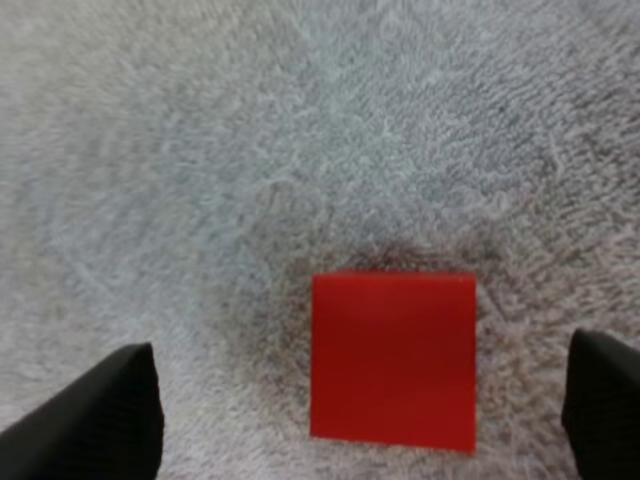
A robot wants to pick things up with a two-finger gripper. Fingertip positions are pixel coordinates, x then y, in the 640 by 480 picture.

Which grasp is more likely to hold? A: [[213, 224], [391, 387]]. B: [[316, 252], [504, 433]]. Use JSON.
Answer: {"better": "B", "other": "finger_hits_object"}

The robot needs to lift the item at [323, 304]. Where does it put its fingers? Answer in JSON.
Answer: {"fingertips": [[296, 337], [521, 346]]}

